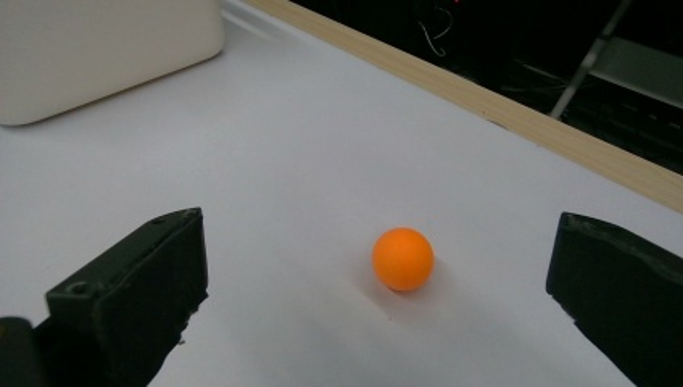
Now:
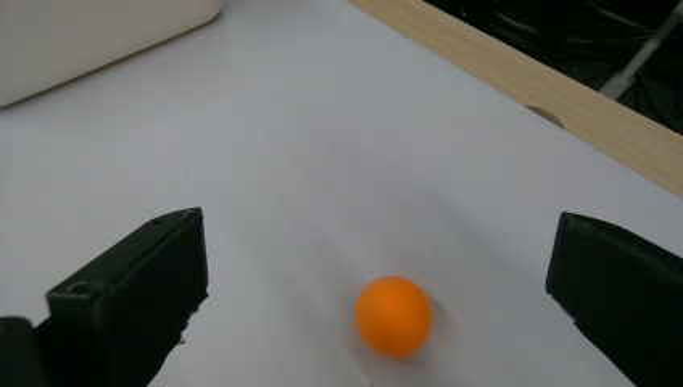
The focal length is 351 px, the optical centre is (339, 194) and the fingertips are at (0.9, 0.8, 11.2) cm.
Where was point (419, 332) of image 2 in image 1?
[425, 269]
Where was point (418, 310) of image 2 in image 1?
[423, 251]
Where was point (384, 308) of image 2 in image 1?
[397, 249]
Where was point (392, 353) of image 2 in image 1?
[405, 286]
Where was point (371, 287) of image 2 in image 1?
[384, 236]
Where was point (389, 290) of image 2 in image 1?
[400, 236]
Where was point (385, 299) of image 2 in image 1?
[398, 242]
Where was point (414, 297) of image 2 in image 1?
[420, 242]
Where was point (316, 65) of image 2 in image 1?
[310, 89]
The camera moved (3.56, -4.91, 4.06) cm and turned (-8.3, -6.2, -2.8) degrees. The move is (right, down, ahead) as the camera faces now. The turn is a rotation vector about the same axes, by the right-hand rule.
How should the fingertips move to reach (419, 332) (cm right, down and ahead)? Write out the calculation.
In image 1: (425, 269)
Lens distortion: small
Without the rotation = (425, 269) rotated by (8.3, 6.2, 2.8) degrees = (462, 224)
Shift in y = 224 - 332 = -108 px
Pixels from centre = 224 - 194 = 30 px
Depth = (focal length × move down - pixels from centre × move ahead) / shift = (351 × (-4.91) - 30 × 4.06) / (-108) = (-1723.41 - 121.8) / (-108) = -1845.21 / (-108) = 17.1 cm
Right of the camera = (x - centre x) × depth / focal length = (419 - 339) × 17.1 / 351 = 3.9 cm
Down from the camera = (y - centre y) × depth / focal length = (332 - 194) × 17.1 / 351 = 6.7 cm
From the fingertips = (right, down, depth) - fingertips = (3.9, 6.7, 17.1) - (0.9, 0.8, 11.2) = (3.0, 5.9, 5.9) cm
Between the fingers? no
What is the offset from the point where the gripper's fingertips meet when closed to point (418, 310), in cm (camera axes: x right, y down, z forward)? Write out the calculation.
In image 1: (423, 251)
Lens distortion: small
Without the rotation = (423, 251) rotated by (8.3, 6.2, 2.8) degrees = (461, 206)
Shift in y = 206 - 310 = -104 px
Pixels from centre = 206 - 194 = 12 px
Depth = (focal length × move down - pixels from centre × move ahead) / shift = (351 × (-4.91) - 12 × 4.06) / (-104) = (-1723.41 - 48.72) / (-104) = -1772.13 / (-104) = 17.0 cm
Right of the camera = (x - centre x) × depth / focal length = (418 - 339) × 17.0 / 351 = 3.8 cm
Down from the camera = (y - centre y) × depth / focal length = (310 - 194) × 17.0 / 351 = 5.6 cm
From the fingertips = (right, down, depth) - fingertips = (3.8, 5.6, 17.0) - (0.9, 0.8, 11.2) = (2.9, 4.8, 5.8) cm
Between the fingers? no
